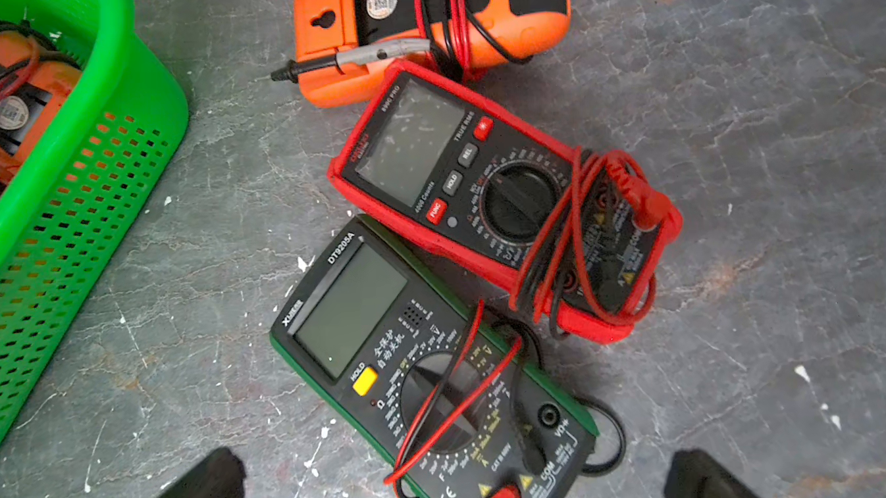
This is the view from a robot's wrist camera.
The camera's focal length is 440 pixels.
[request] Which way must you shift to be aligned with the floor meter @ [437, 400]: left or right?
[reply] Hmm, left.
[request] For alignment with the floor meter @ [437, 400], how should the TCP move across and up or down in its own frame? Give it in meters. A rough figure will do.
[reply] The gripper should go 0.01 m left and 0.08 m down.
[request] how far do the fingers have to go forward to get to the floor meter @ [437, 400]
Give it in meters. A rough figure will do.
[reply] Around 0.09 m to go.
